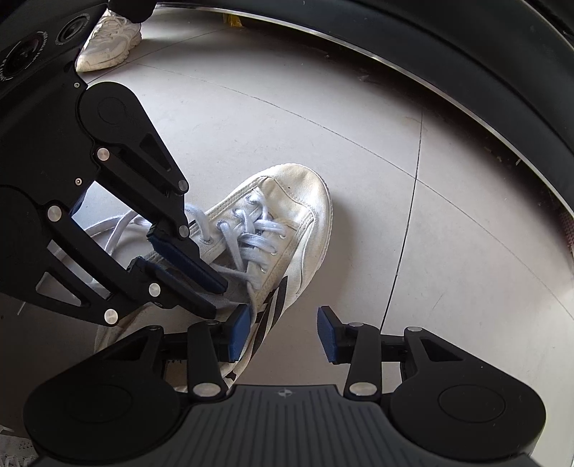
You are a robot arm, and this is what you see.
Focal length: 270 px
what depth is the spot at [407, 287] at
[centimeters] Roughly 27.6 centimeters.
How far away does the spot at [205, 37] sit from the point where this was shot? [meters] It's roughly 0.543 meters from the lens.
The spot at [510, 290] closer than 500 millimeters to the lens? yes
